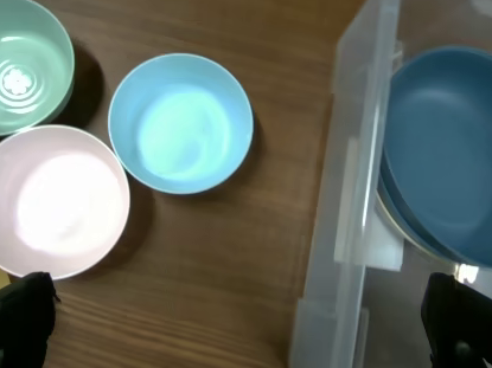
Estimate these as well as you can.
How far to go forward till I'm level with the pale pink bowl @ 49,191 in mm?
Roughly 217 mm.

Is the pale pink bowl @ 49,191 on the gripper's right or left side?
I'm going with left.

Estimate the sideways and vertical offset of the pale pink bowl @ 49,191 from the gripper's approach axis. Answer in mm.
Shift 169 mm to the left and 103 mm down.

